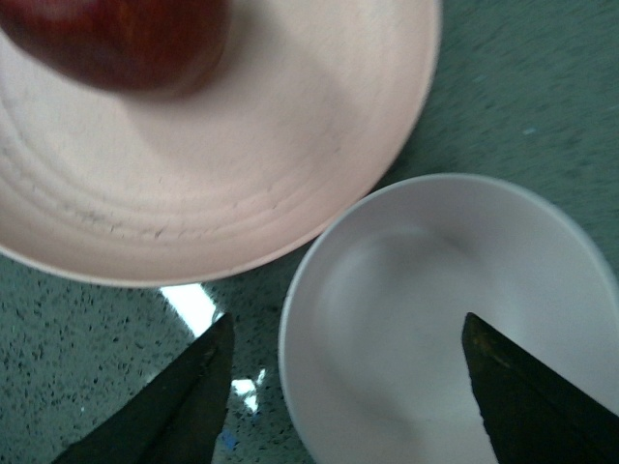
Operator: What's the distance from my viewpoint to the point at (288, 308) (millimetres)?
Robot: The point at (288, 308) sits about 126 millimetres away.
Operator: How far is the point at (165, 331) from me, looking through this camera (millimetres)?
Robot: 167 millimetres from the camera.
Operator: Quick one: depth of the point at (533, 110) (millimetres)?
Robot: It's roughly 183 millimetres from the lens.
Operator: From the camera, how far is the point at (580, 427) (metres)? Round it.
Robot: Around 0.06 metres.
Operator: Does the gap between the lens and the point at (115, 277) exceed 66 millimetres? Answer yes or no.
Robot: yes
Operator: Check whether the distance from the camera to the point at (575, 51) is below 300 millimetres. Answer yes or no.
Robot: yes
